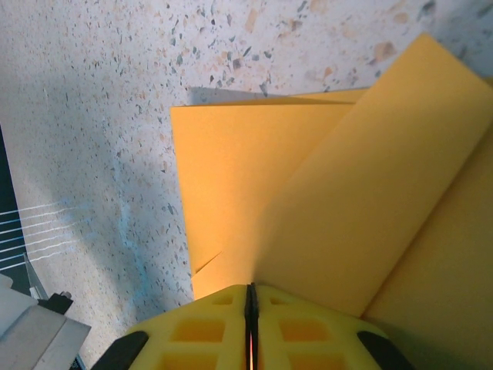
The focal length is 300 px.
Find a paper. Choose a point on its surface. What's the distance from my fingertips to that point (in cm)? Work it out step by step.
Where the fingertips would meet: pixel (252, 300), depth: about 9.3 cm
Paper: pixel (327, 242), depth: about 7.0 cm
Forward = object depth - fingertip depth = 7.0 - 9.3 = -2.3 cm
Right of the fingertips: about 1.7 cm
Down from the fingertips: about -2.2 cm
Distance = sqrt(forward^2 + right^2 + down^2) = sqrt((-2.3)^2 + 1.7^2 + (-2.2)^2) = 3.6 cm
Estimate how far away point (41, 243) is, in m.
0.403
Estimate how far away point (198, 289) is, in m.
0.116
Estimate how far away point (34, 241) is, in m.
0.456
